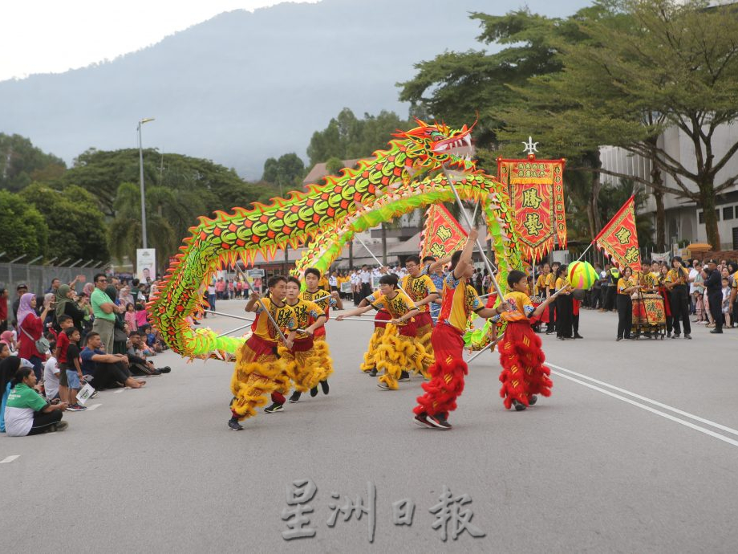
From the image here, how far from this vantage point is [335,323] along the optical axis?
31.4m

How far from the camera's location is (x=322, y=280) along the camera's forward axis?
45.9 feet

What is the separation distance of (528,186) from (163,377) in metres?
9.60

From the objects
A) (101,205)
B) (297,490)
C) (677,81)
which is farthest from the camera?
(101,205)

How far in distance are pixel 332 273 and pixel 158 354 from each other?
31026mm

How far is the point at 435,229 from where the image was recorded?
65.5ft

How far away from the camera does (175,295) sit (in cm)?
1106

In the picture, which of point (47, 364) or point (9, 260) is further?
point (9, 260)

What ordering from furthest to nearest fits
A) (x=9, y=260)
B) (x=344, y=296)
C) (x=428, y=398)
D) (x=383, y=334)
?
1. (x=344, y=296)
2. (x=9, y=260)
3. (x=383, y=334)
4. (x=428, y=398)

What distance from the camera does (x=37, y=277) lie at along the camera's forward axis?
2317 centimetres

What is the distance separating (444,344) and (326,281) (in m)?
5.88

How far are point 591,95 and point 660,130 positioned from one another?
10.8ft

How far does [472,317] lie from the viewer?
10.2m

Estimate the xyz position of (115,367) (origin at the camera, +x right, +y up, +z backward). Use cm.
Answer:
(-390, -139, -1408)

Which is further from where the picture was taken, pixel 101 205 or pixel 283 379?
pixel 101 205

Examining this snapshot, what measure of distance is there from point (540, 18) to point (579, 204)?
36.1 feet

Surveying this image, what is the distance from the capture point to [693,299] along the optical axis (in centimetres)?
2592

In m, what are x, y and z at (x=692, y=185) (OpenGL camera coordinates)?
(15.48, 4.39, -43.51)

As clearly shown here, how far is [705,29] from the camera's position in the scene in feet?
96.1

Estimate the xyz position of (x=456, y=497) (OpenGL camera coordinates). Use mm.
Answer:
(567, -1435, -5938)

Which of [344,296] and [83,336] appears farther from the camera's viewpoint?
[344,296]

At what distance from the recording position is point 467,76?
137 feet

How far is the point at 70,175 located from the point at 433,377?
6785 cm
